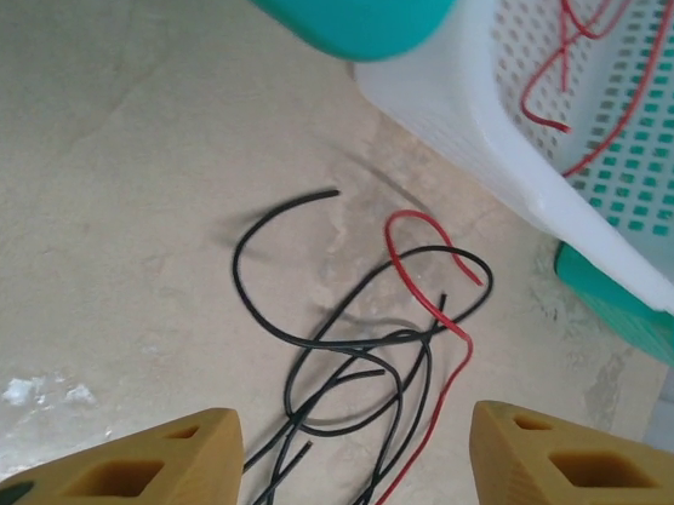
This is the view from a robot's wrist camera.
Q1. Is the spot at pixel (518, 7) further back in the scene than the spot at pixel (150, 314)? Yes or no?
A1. Yes.

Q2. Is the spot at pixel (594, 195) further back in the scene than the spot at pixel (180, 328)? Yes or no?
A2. Yes.

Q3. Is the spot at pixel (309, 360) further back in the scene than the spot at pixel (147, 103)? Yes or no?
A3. Yes.

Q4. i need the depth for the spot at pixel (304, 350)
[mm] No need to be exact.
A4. ~239 millimeters.

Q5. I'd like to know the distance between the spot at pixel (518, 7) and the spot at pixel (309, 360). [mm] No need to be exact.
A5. ~240 millimeters.

